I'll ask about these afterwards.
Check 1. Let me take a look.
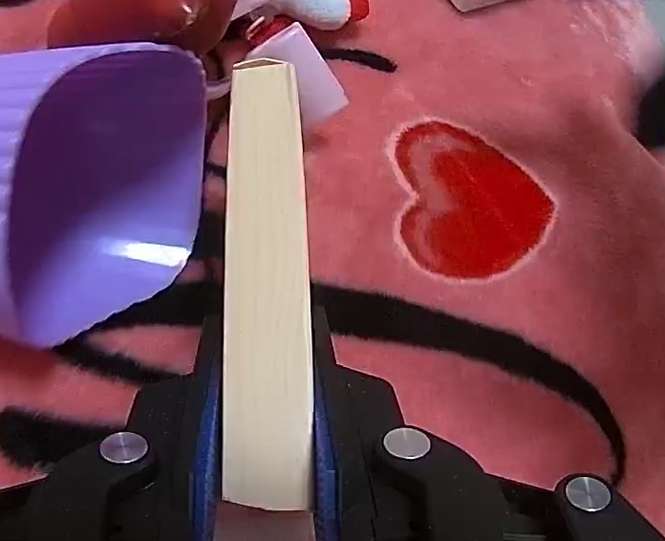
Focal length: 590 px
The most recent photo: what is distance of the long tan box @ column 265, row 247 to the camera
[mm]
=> Around 104 millimeters.
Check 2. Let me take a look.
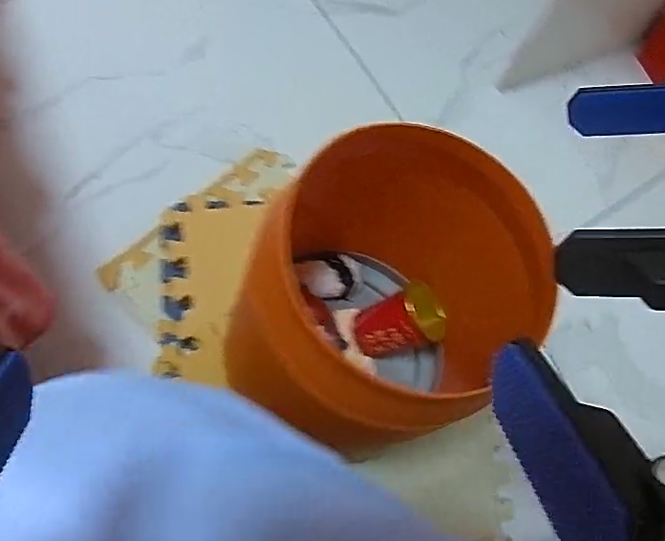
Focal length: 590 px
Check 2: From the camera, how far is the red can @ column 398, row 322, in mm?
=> The red can @ column 398, row 322 sits about 614 millimeters away.
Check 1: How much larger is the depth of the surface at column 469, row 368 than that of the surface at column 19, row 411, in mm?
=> Roughly 43 millimeters.
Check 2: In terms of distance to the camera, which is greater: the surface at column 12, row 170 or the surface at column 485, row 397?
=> That would be the surface at column 12, row 170.
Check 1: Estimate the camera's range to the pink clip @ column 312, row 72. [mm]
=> Approximately 163 millimeters.
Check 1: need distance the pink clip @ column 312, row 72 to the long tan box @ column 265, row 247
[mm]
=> 80 millimeters
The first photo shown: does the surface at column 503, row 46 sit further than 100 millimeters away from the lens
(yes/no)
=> Yes.
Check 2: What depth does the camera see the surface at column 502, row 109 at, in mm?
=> I'd say 968 millimeters.
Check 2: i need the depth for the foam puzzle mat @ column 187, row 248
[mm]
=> Somewhere near 676 millimeters.
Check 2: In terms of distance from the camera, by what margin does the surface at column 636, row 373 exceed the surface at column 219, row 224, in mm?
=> My estimate is 128 millimeters.
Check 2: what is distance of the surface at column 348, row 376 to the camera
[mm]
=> Depth: 362 millimeters.
